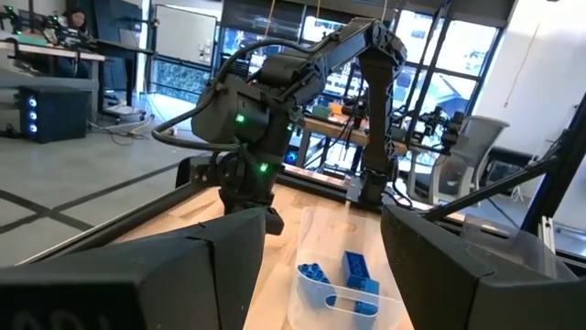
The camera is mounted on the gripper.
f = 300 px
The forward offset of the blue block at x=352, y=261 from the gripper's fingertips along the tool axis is 29.6 centimeters.
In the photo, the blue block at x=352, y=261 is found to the right of the gripper.
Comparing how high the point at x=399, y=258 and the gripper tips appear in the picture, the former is lower.
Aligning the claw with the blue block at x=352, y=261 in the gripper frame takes 7.9 centimeters to the right and 24.5 centimeters down.
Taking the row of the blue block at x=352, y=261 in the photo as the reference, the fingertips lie above it.
